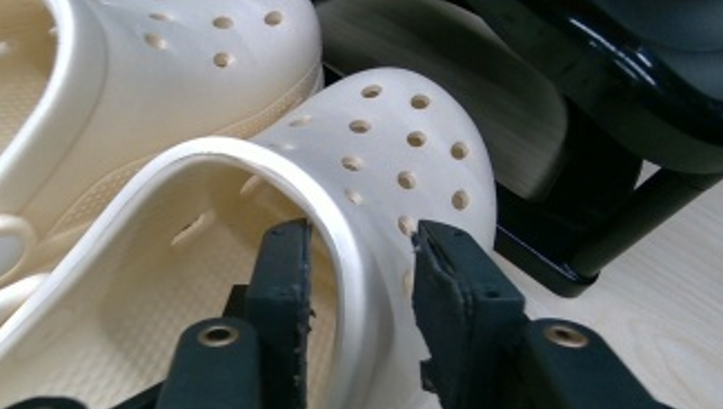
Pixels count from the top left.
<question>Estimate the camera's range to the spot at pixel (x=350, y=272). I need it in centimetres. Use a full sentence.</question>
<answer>In this image, the depth of the spot at pixel (x=350, y=272) is roughly 8.9 cm.</answer>
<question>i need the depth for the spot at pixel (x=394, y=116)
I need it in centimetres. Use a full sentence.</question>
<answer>The spot at pixel (x=394, y=116) lies at roughly 17.3 cm from the camera.</answer>
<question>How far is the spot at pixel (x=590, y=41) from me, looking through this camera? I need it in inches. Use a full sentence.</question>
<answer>From where the picture was taken, the spot at pixel (x=590, y=41) is about 6.3 in away.</answer>
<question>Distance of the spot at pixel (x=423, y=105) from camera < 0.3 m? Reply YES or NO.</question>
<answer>YES</answer>
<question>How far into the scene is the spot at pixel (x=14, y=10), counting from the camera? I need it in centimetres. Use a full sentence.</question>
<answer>The spot at pixel (x=14, y=10) appears at a camera distance of 15.5 cm.</answer>
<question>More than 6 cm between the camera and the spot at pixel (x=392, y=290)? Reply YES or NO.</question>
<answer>YES</answer>
